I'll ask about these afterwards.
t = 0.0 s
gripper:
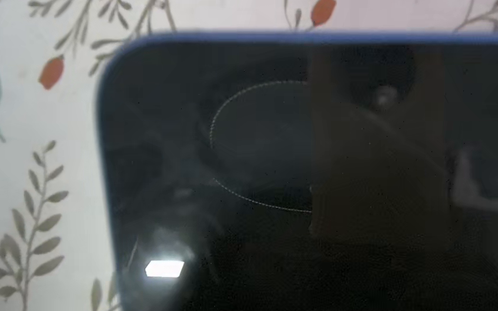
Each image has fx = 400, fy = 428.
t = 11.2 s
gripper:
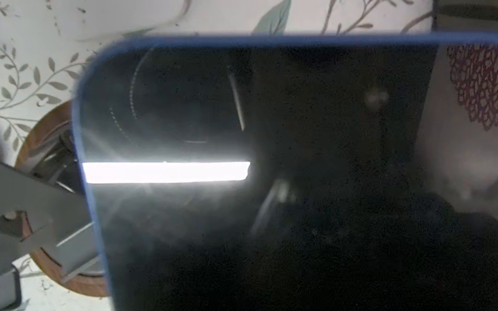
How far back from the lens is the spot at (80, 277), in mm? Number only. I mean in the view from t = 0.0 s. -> 132
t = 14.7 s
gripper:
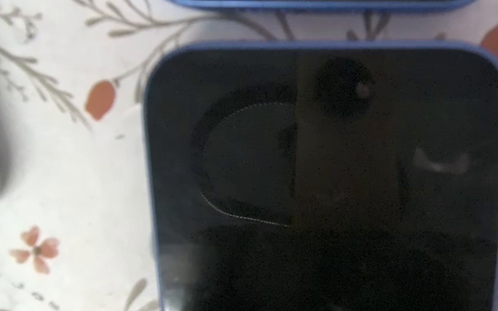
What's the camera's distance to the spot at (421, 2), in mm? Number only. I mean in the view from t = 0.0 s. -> 103
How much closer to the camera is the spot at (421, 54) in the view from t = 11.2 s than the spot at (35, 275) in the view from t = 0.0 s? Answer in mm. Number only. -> 87
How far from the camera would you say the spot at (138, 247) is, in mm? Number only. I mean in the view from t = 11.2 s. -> 65
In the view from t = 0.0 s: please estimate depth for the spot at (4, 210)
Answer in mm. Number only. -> 141
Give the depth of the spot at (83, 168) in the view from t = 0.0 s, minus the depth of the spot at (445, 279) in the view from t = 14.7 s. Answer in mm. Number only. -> 60
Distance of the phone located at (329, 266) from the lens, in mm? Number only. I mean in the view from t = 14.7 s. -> 78
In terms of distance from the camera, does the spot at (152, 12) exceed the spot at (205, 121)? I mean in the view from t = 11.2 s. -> Yes
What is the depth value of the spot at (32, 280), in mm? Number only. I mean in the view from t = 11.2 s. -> 230
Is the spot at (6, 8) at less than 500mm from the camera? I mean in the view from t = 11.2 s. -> Yes
